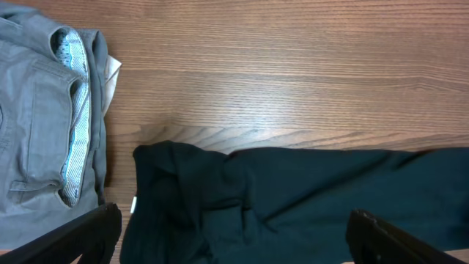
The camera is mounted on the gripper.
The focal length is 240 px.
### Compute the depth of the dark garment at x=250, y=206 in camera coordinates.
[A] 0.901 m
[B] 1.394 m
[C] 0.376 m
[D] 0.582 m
C

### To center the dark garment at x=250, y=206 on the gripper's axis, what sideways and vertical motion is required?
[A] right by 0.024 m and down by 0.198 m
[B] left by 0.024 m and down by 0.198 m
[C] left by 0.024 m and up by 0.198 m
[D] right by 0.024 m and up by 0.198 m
A

